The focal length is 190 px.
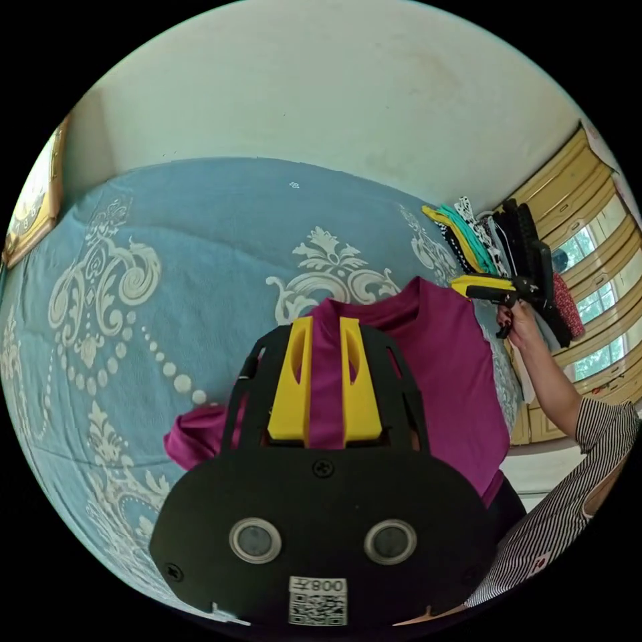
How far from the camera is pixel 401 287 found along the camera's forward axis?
33.0 cm

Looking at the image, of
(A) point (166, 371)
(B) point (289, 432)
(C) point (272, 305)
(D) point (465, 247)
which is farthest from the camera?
(D) point (465, 247)

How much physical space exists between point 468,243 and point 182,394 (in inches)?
31.49

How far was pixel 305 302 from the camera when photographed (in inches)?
9.39

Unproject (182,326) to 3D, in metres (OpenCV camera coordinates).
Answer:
(-0.151, -0.001, 0.168)

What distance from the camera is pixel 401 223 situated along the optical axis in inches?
17.32

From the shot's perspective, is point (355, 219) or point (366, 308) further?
point (355, 219)

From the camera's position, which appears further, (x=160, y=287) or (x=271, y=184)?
(x=271, y=184)

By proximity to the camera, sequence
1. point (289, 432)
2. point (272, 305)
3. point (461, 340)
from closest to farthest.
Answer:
point (289, 432) < point (272, 305) < point (461, 340)

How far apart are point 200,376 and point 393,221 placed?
51.9 centimetres

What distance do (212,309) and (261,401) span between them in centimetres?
16.1

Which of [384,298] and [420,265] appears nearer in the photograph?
[384,298]

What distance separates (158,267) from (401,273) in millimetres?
403

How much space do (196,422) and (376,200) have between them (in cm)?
58.6

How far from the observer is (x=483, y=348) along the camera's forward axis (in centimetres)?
37.7

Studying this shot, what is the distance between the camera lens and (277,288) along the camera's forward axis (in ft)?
0.749

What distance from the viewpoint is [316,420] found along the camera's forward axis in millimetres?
186

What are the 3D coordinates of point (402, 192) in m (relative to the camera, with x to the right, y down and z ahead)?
(0.300, -0.511, 0.567)

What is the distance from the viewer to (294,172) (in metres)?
0.337

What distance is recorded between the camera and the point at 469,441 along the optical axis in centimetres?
26.8

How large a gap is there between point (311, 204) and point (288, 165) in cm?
16.1

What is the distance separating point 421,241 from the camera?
1.482 feet

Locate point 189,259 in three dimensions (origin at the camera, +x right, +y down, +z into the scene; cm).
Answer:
(-16.9, -8.6, 19.3)
